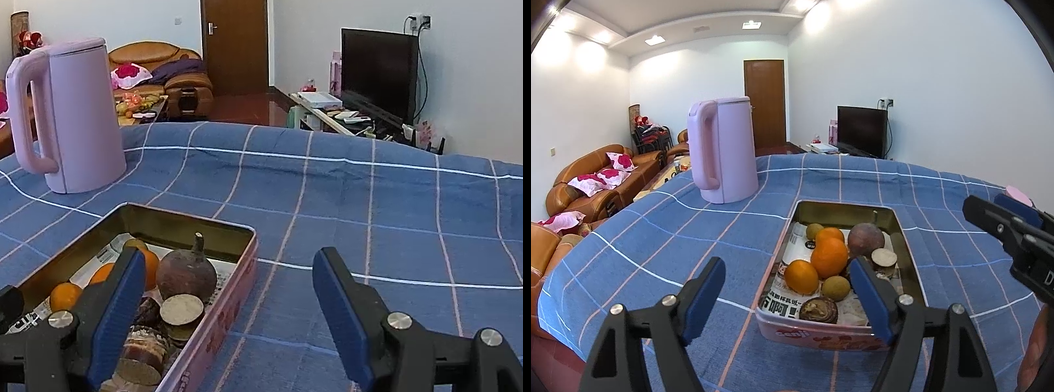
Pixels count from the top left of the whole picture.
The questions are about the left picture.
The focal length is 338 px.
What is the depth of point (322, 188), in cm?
40.8
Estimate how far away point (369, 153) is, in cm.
41.0
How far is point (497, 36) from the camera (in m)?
0.919
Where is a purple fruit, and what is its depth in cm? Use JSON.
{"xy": [184, 270], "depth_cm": 24.6}
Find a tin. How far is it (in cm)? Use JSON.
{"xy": [202, 358], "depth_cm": 19.0}
